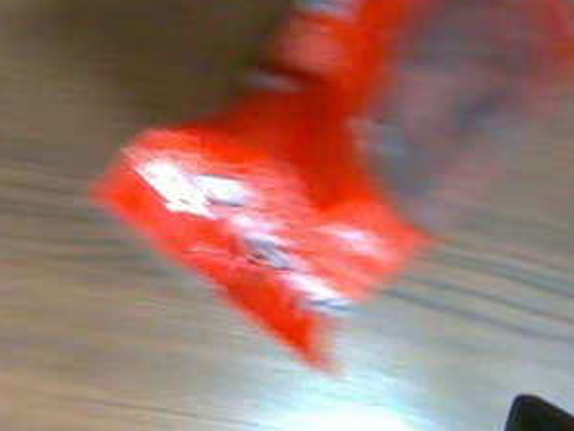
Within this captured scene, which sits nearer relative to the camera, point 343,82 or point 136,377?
point 343,82

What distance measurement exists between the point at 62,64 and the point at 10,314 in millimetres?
100

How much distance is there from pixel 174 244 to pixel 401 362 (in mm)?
132

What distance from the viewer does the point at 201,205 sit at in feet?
0.616

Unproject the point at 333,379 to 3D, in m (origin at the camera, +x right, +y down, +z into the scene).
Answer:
(0.019, 0.071, 0.276)

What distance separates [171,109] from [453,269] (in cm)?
13.4

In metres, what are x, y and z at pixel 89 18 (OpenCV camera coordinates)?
(-0.068, -0.068, 0.209)

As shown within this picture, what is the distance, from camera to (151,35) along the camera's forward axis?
0.215m

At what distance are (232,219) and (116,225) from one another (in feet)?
0.209

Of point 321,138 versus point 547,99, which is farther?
point 547,99

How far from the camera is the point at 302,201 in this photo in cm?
18.8

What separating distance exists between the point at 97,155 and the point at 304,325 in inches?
3.81

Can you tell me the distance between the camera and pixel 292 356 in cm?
26.8

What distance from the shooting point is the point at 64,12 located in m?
0.206

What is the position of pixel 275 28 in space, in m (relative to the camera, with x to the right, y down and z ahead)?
(-0.005, -0.066, 0.224)

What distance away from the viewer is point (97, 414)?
25.7 centimetres

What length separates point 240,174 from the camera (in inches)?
7.24

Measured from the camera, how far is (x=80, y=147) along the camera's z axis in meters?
0.222

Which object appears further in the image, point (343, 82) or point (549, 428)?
point (343, 82)

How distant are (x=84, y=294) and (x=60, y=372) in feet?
0.120

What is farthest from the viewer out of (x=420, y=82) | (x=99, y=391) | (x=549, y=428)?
(x=99, y=391)

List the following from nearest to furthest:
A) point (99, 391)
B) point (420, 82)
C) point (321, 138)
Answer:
point (321, 138)
point (420, 82)
point (99, 391)

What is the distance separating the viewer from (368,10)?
0.636ft
